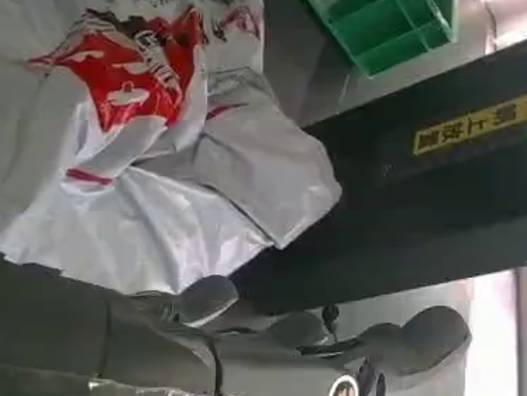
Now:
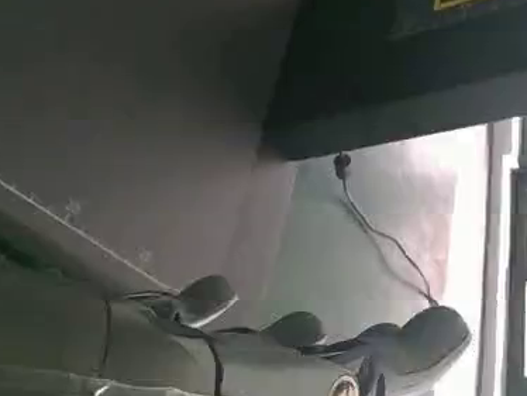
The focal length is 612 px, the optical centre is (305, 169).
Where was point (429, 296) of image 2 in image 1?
out of view
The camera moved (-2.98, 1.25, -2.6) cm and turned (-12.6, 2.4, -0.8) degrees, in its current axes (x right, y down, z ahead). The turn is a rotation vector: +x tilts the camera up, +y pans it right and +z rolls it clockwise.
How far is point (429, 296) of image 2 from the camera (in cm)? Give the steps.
Match in image 1: out of view, so can't triangulate
Depth by eye ≈ 66.0 cm
